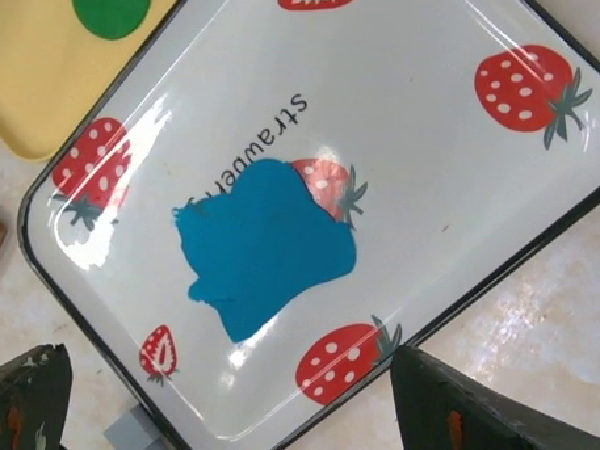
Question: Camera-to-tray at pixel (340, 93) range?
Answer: About 0.355 metres.

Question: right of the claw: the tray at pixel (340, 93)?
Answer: yes

